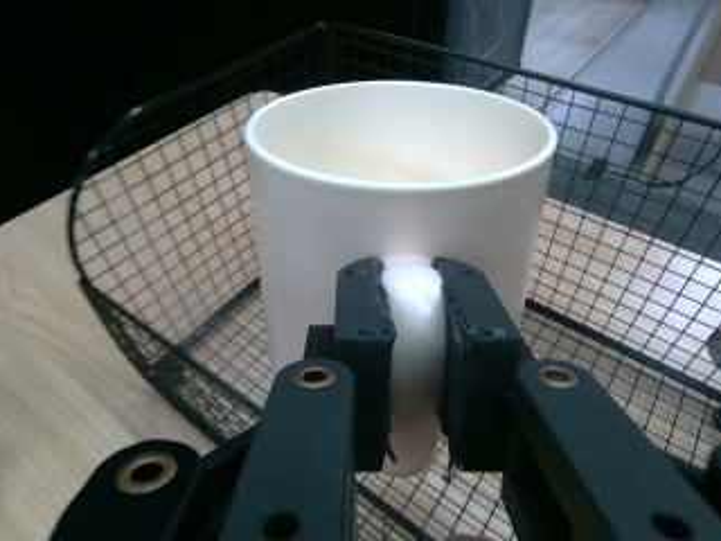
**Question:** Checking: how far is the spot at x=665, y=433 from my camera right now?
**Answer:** Approximately 11.1 in

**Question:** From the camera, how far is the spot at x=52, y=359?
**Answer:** Approximately 13.3 in

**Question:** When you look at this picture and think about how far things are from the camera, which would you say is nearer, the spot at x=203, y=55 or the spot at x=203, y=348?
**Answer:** The spot at x=203, y=348

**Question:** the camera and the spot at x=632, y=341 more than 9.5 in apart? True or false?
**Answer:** True

